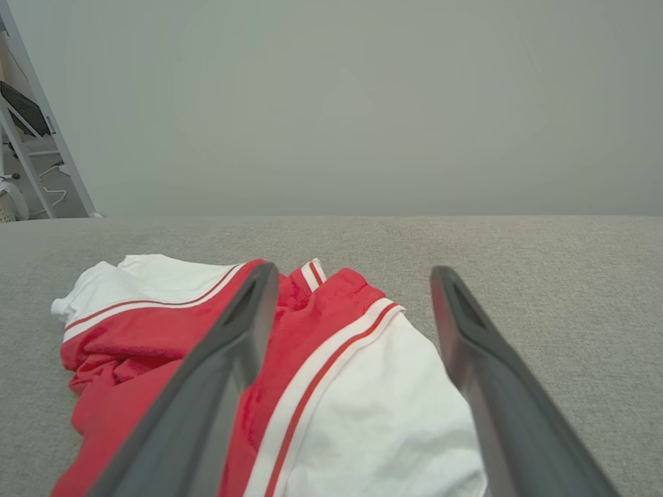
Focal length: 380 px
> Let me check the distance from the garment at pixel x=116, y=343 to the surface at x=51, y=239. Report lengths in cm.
28.6 cm
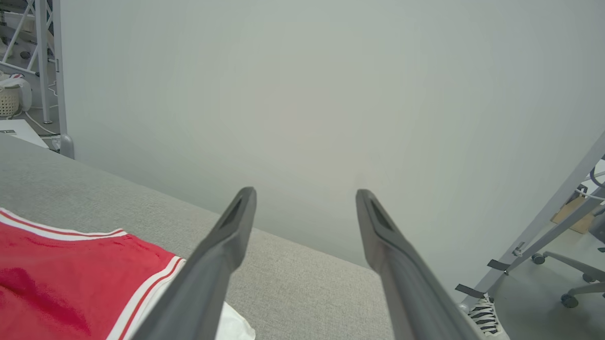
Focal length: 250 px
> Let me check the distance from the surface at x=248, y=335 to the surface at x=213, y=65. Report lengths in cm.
46.5 cm
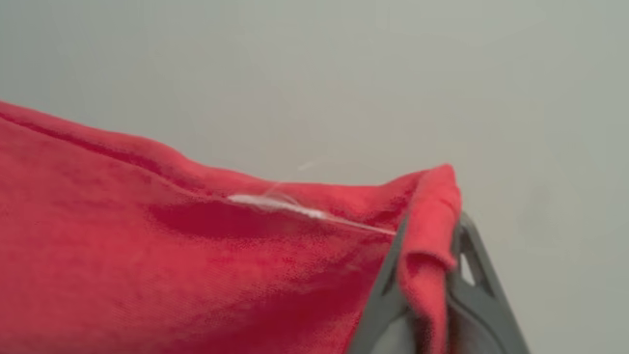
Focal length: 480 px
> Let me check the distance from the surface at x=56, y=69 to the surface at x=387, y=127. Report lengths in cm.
29.2 cm
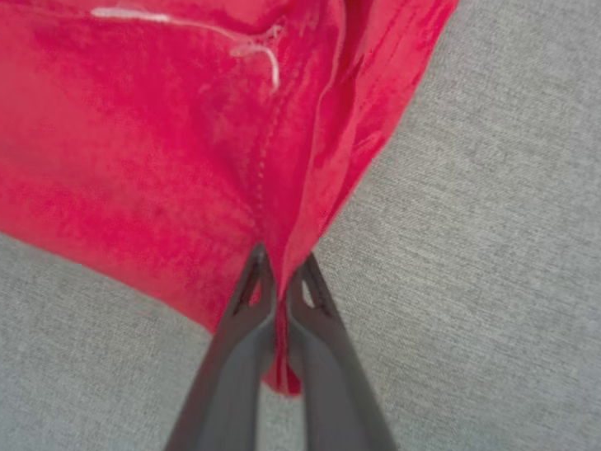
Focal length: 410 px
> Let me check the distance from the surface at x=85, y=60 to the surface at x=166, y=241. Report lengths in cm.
6.8 cm
